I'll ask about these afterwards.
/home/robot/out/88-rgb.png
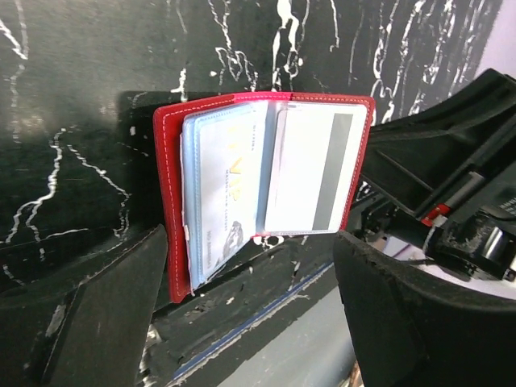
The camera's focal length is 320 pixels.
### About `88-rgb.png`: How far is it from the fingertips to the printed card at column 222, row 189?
Around 33 mm to the printed card at column 222, row 189.

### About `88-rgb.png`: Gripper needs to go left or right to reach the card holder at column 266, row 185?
My answer: right.

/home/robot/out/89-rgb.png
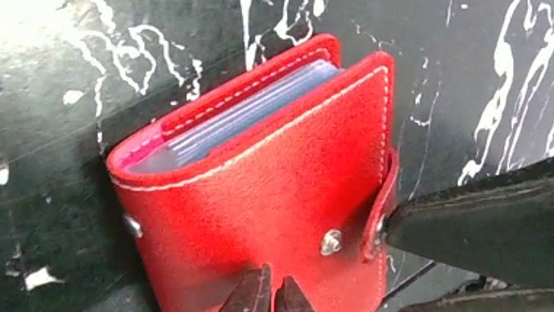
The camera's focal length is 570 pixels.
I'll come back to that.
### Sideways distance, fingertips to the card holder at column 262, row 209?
Approximately 2 mm left.

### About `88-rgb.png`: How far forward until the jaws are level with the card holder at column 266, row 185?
Around 56 mm forward.

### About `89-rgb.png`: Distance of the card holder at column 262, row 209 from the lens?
Depth: 139 mm.

